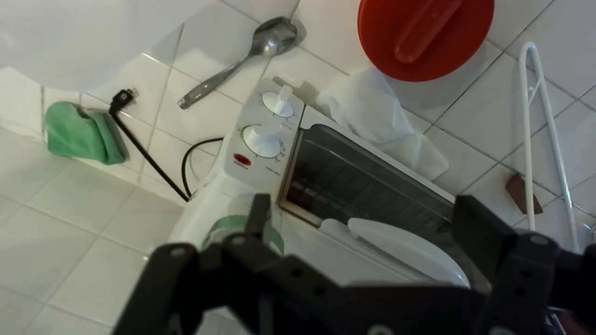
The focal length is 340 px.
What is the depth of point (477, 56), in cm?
38.6
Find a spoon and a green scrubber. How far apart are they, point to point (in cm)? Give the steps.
Spoon: pixel (276, 33), depth: about 38.2 cm
Green scrubber: pixel (79, 133), depth: about 52.0 cm
Difference in the image plane: about 32.3 cm
Depth difference = 52.0 - 38.2 = 13.8 cm
Straight-line distance = sqrt(difference in the image plane^2 + depth difference^2) = sqrt(32.3^2 + 13.8^2) = 35.1 cm
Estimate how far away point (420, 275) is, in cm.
32.4
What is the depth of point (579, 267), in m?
0.11
